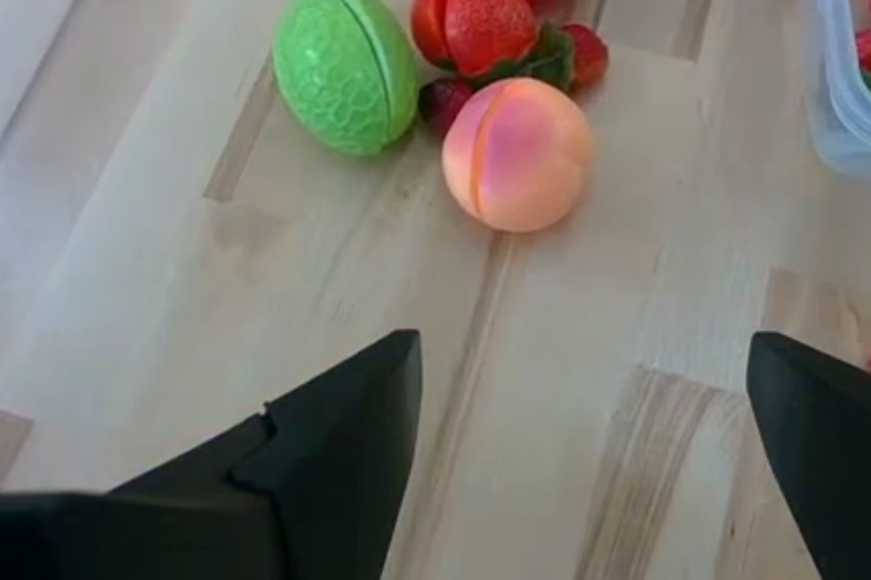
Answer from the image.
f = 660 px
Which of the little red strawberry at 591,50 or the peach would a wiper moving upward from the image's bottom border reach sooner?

the peach

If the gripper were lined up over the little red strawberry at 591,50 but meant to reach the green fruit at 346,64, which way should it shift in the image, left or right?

left

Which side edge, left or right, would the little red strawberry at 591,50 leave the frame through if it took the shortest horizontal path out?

right

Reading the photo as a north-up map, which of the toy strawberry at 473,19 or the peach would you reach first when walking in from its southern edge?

the peach

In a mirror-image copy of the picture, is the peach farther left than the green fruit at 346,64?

yes

